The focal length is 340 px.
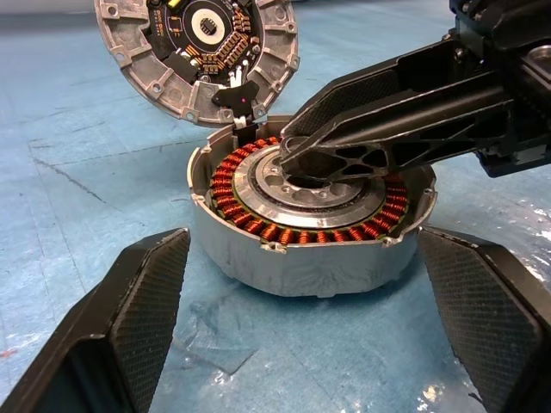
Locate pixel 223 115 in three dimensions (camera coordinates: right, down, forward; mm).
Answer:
(-25, -45, 160)

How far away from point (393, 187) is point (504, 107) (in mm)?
49

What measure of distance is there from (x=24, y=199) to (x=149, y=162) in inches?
2.52

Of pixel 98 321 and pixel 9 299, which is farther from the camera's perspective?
pixel 9 299

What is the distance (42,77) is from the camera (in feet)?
0.97

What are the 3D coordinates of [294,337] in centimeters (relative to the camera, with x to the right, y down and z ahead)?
(0.6, 4.3, 11.4)

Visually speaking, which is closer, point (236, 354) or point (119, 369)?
point (119, 369)

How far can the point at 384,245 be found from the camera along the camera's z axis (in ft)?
0.36

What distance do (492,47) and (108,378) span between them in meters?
0.13

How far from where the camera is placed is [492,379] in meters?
0.07

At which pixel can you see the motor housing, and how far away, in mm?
(300, 259), 108 mm

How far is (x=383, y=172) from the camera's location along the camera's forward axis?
4.87 inches

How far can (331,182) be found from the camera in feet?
0.45

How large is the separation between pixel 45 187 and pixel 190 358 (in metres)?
0.13

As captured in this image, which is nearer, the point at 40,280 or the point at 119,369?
the point at 119,369

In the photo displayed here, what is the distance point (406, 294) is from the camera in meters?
0.13

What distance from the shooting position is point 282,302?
126mm

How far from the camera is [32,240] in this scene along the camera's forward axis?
0.15 metres
